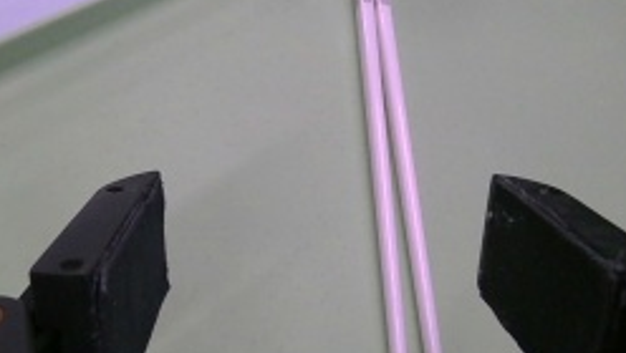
What's the z-distance of the point at (183, 349) from the camera? A rough figure will do. Answer in a sentence. Relative to the camera, the point at (183, 349) sits at a depth of 6 inches.
From the camera's viewpoint, is the point at (549, 109) closer in than the chopsticks at (387, 215)? no
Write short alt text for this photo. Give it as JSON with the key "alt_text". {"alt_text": "Two slim pink sticks on a grey-green surface, seen between a gripper's open black jaws"}
What's the range from the camera to the point at (241, 92)? A rough figure will do. Answer in a sentence. From the viewpoint of this photo, the point at (241, 92) is 8 inches away.
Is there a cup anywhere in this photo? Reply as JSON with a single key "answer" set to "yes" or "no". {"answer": "no"}
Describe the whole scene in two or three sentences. Two thin pink sticks, which look like a pair of chopsticks, lie side by side on a plain grey-green surface. The black jaws of a gripper come in from the left and right edges, open on either side of the sticks. A patch of pale purple shows in the top left corner, beyond a darker green band.
